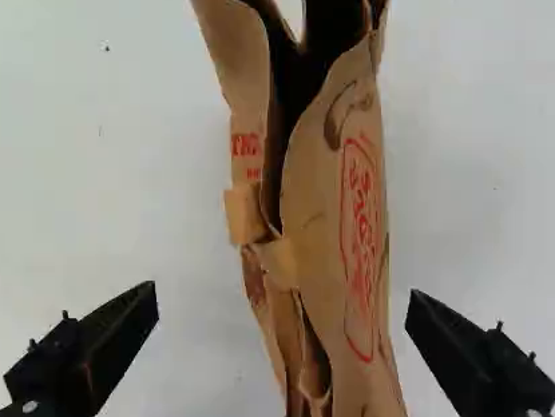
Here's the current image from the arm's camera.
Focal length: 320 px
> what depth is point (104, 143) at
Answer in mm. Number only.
463
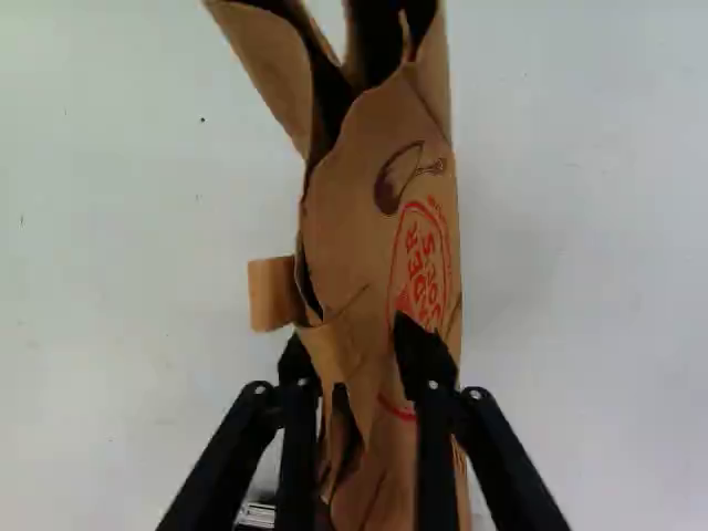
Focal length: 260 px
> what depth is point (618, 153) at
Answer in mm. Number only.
396
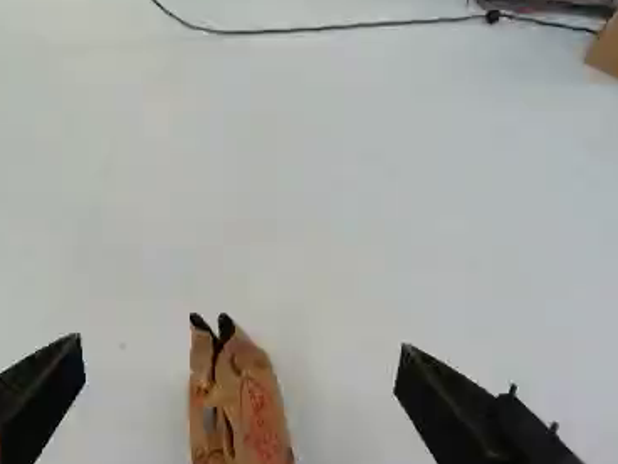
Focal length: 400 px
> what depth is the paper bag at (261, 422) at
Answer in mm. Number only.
669
